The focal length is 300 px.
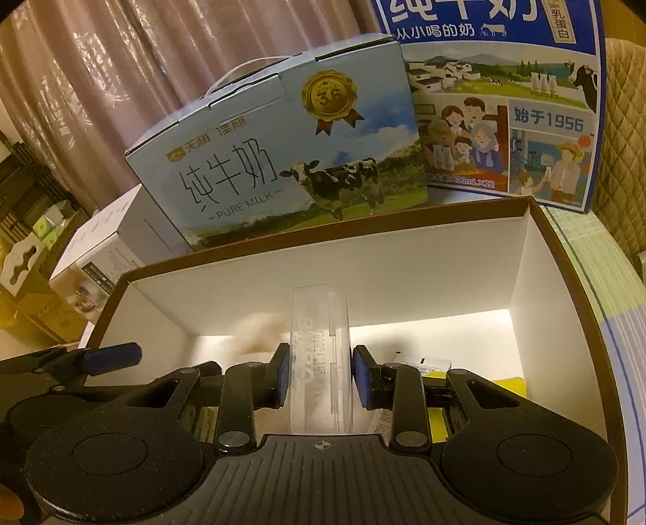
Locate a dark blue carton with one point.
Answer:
(505, 101)

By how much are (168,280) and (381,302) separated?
18.4 centimetres

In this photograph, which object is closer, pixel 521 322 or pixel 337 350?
pixel 337 350

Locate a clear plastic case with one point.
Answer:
[319,355]

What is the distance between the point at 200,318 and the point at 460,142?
0.34 metres

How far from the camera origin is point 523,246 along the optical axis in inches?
6.58

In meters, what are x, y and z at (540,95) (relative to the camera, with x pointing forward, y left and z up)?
(0.189, -0.206, 0.173)

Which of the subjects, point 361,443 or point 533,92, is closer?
point 361,443

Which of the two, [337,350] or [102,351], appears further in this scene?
[102,351]

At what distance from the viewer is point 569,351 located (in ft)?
0.36

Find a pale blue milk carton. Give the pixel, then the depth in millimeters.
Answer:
(283, 162), 264 millimeters

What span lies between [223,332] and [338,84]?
0.875 feet

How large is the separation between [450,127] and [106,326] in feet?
1.31

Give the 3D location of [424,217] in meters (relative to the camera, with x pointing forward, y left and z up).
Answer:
(0.168, -0.060, 0.036)

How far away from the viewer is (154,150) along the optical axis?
0.23 metres

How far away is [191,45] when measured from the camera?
79.8 centimetres

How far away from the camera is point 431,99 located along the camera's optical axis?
0.26 m

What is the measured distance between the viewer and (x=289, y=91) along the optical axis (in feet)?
0.70

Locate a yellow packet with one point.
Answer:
(508, 385)

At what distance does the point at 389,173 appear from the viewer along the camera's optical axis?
0.28 meters

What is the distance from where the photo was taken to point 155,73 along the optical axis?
0.82 meters
